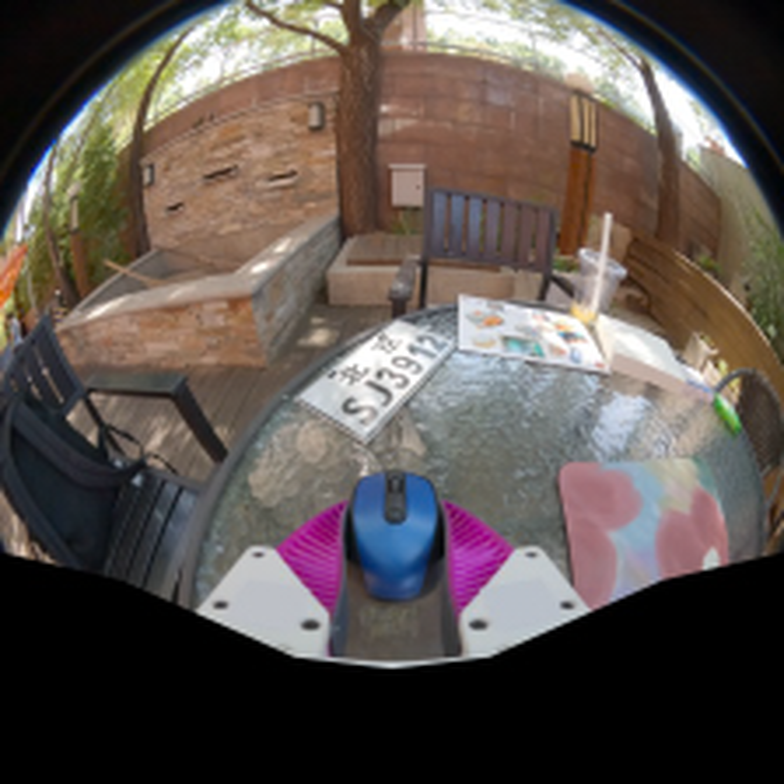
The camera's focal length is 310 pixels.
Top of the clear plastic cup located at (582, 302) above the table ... 115 mm.
